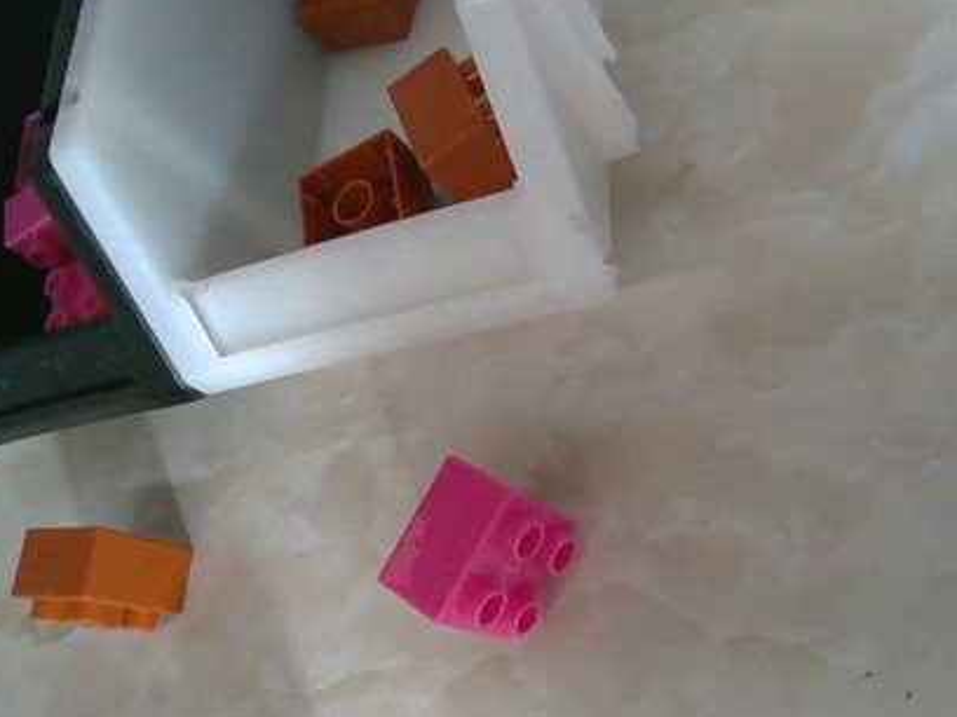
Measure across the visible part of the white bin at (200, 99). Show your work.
True span ≈ 13.8 cm
Edge pixels: (55, 127), (634, 127)
Apparent span = 634 − 55 = 579 px
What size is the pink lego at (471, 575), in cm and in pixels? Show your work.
True span ≈ 3.1 cm
Edge pixels: (444, 625), (518, 494)
Apparent span = √((518 − 444)² + (625 − 494)²) = 150 px
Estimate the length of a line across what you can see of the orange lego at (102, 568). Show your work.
True span ≈ 2.6 cm
Edge pixels: (96, 627), (106, 531)
Apparent span = √((106 − 96)² + (627 − 531)²) = 97 px
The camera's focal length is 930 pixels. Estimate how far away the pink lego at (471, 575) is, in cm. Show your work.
Distance = focal length × true span / apparent span = 930 × 3.1 / 150 = 19.2 cm
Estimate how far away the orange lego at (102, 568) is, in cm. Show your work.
Distance = focal length × true span / apparent span = 930 × 2.6 / 97 = 24.9 cm
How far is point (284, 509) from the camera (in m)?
0.26
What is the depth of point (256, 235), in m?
0.26
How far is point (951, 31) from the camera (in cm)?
21.3
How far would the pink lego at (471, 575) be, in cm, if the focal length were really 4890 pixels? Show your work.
Distance = focal length × true span / apparent span = 4890 × 3.1 / 150 = 101.1 cm
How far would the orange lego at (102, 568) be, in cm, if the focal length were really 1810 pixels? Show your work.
Distance = focal length × true span / apparent span = 1810 × 2.6 / 97 = 48.5 cm
